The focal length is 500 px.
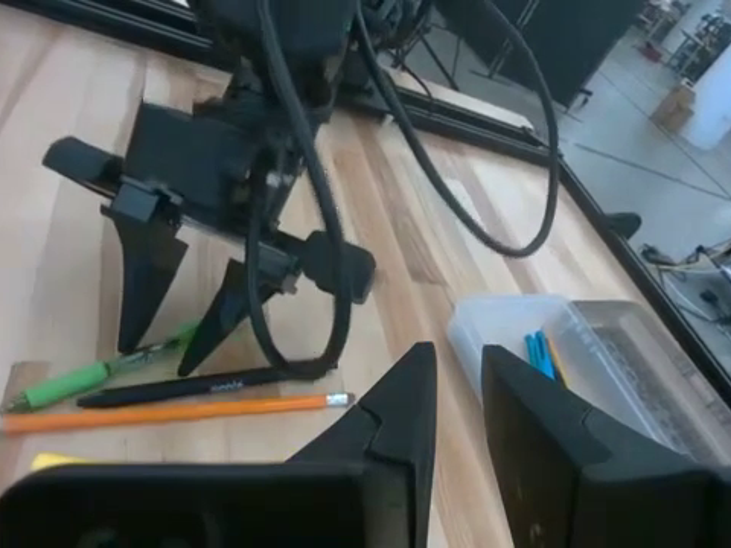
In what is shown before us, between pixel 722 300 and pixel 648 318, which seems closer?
pixel 648 318

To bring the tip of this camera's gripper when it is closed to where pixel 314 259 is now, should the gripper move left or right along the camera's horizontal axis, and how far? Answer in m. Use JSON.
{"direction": "left", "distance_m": 0.047}

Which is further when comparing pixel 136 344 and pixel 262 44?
pixel 136 344

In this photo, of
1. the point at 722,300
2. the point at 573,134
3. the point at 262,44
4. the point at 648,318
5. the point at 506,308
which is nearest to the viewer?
the point at 262,44

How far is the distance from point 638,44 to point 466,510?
5.332 meters

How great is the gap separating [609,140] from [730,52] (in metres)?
1.213

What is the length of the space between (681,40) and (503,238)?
4849mm

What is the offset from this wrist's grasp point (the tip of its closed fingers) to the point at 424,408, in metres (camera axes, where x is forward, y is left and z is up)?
(-0.033, 0.012, -0.001)

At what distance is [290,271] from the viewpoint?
0.283 m

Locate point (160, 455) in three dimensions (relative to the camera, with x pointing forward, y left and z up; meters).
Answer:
(0.259, 0.103, -0.092)

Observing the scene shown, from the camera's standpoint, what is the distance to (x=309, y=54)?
0.221 m

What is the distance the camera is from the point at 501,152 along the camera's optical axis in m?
0.730

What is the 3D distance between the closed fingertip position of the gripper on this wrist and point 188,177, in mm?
201

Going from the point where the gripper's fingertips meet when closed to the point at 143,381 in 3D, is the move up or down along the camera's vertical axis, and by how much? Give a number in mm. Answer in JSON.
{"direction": "down", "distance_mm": 40}

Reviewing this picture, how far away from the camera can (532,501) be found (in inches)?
2.84

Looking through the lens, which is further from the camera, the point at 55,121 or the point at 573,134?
the point at 573,134

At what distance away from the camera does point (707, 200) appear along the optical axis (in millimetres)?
3827

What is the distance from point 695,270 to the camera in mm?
2971

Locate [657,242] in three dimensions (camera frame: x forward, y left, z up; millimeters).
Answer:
(3011, -1869, 200)

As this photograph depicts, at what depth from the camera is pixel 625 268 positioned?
63.1cm

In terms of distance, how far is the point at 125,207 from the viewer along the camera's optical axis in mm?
266

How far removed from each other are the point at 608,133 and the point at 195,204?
4498 mm

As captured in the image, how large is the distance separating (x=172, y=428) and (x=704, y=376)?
1.780 ft

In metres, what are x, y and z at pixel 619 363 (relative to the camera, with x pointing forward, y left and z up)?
(0.470, -0.252, -0.089)

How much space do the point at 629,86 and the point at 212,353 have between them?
5.182 meters

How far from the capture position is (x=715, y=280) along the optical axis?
115.88 inches

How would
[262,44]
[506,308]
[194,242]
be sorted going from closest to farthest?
1. [262,44]
2. [194,242]
3. [506,308]
